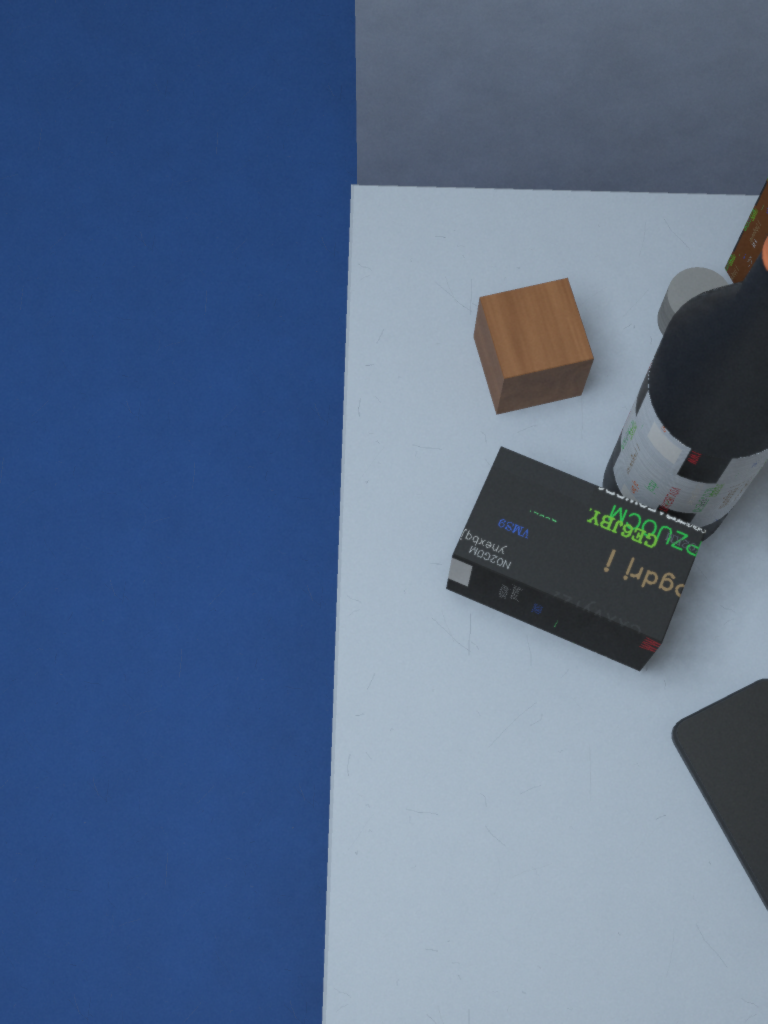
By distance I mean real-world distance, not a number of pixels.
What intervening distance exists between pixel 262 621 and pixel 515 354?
2.808ft

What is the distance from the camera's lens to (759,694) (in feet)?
2.71

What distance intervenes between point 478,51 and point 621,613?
772 mm

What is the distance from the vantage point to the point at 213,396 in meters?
1.73

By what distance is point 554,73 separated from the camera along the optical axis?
4.612 ft

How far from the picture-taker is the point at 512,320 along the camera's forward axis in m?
0.85

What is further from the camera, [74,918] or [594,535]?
[74,918]

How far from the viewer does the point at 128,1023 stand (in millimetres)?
1504

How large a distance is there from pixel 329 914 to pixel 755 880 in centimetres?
23.2

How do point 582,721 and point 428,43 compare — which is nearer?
point 582,721

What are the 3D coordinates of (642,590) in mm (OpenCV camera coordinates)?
(138, 42, 783)

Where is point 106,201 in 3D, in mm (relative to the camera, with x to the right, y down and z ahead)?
(-345, -386, 1817)

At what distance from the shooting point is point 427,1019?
77.5 centimetres

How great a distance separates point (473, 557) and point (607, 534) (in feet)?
0.24

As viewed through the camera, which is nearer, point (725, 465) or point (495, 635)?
point (725, 465)

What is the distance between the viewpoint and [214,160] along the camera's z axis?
1838mm

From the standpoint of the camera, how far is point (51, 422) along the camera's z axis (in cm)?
172.0

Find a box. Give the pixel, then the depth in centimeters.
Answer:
[574,559], 78.8 centimeters
